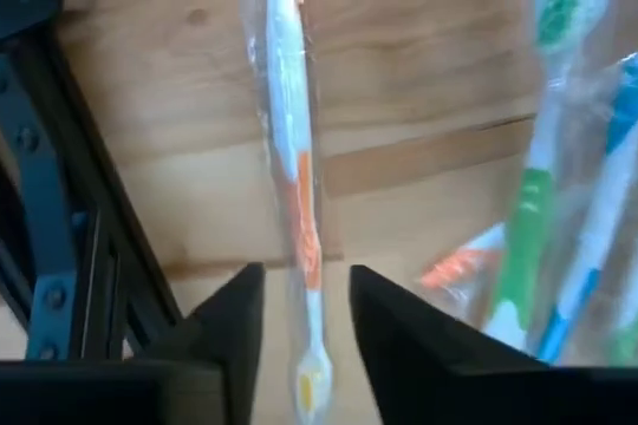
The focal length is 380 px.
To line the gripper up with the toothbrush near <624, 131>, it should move 9.7 cm right and 4.0 cm up.
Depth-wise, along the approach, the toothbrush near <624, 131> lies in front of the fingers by 1.9 cm.
